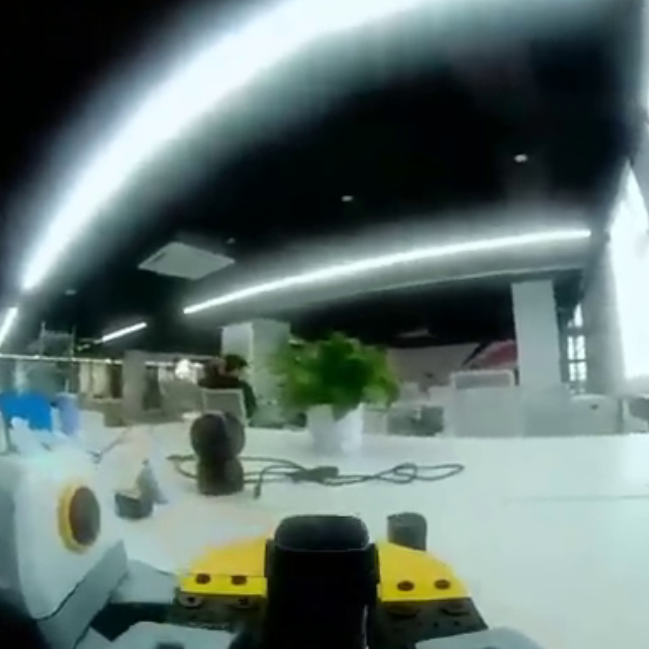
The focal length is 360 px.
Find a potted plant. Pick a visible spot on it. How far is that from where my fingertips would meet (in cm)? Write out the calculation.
Where the fingertips would meet: pixel (366, 518), depth ≈ 12.8 cm
Potted plant: pixel (338, 375), depth ≈ 88.0 cm
Forward = object depth - fingertip depth = 88.0 - 12.8 = 75.2 cm
Right of the fingertips ≈ -0.7 cm
Down from the fingertips ≈ -4.3 cm
Total distance = √(forward² + right² + down²) = √(75.2² + (-0.7)² + (-4.3)²) = 75.3 cm
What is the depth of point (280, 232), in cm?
341.8
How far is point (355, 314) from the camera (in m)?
5.178
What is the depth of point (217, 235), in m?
3.376
